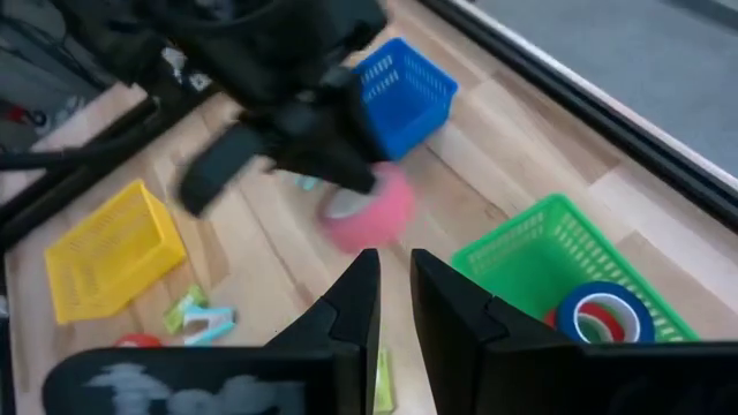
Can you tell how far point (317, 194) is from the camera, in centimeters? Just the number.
45.4
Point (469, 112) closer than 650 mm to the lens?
Yes
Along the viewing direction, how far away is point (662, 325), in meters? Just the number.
0.276
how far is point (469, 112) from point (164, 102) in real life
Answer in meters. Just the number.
0.445
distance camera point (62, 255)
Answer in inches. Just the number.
18.6
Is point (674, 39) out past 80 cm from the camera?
Yes
